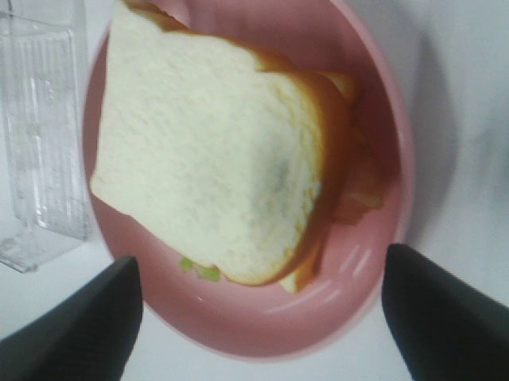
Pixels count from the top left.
(1) What tool-frame translation puts the tip on the pink plate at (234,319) (inches)?
Solution: 0 inches left / 3 inches down / 3 inches forward
